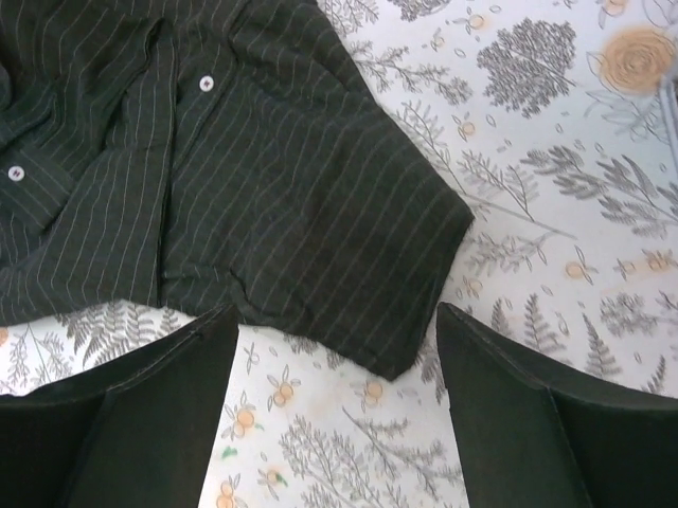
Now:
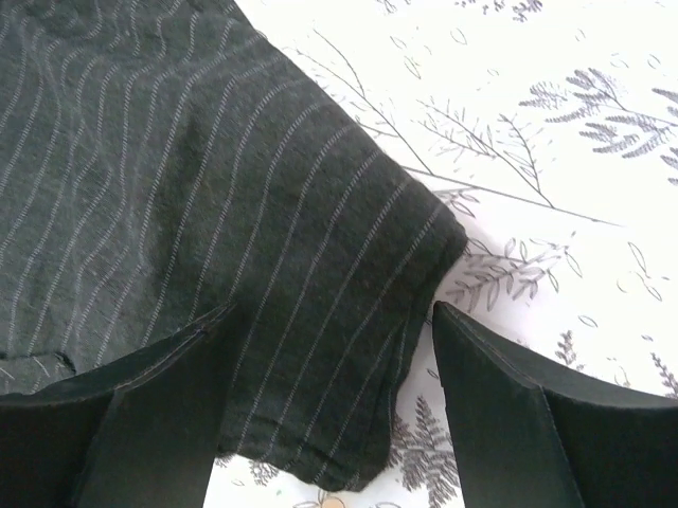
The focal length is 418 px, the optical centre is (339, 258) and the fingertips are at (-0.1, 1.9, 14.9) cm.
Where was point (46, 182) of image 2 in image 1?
[240, 170]
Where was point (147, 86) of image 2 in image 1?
[320, 128]
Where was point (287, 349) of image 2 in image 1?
[364, 286]
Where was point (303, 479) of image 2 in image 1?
[359, 366]
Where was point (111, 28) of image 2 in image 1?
[298, 93]
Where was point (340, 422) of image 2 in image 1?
[388, 337]
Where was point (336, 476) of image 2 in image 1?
[380, 366]
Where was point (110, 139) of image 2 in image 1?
[293, 151]
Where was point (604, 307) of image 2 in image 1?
[557, 283]
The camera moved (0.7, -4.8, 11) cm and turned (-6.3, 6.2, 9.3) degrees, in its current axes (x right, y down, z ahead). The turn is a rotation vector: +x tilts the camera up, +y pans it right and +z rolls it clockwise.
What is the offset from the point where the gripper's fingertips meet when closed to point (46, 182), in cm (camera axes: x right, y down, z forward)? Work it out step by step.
In image 1: (240, 170)
Lens distortion: small
With the camera's turn undone = (240, 170) rotated by (6.3, -6.2, -9.3) degrees = (170, 139)
Disparity in x = 170 - 46 = 124 px
Pixels from centre = 170 - 339 = -169 px
Depth = (focal length * move right - pixels from centre * move ahead) / disparity = (418 * 0.7 - (-169) * 11) / 124 = (292.6 - (-1859)) / 124 = 2151.6 / 124 = 17.4 cm
Right of the camera ~ -12.4 cm
Down from the camera ~ -3.2 cm
Offset = (right, down, depth) - fingertips = (-12.4, -3.2, 17.4) - (-0.1, 1.9, 14.9) = (-12.3, -5.1, 2.5) cm
Between the fingers? no
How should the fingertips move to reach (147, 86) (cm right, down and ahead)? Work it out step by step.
In image 1: (320, 128)
Lens distortion: small
With the camera's turn undone = (320, 128) rotated by (6.3, -6.2, -9.3) degrees = (247, 82)
Disparity in x = 247 - 147 = 100 px
Pixels from centre = 247 - 339 = -92 px
Depth = (focal length * move right - pixels from centre * move ahead) / disparity = (418 * 0.7 - (-92) * 11) / 100 = (292.6 - (-1012)) / 100 = 1304.6 / 100 = 13.0 cm
Right of the camera = (x - centre x) * depth / focal length = (147 - 339) * 13.0 / 418 = -6.0 cm
Down from the camera = (y - centre y) * depth / focal length = (86 - 258) * 13.0 / 418 = -5.3 cm
Offset = (right, down, depth) - fingertips = (-6.0, -5.3, 13.0) - (-0.1, 1.9, 14.9) = (-5.9, -7.2, -1.9) cm
Between the fingers? no
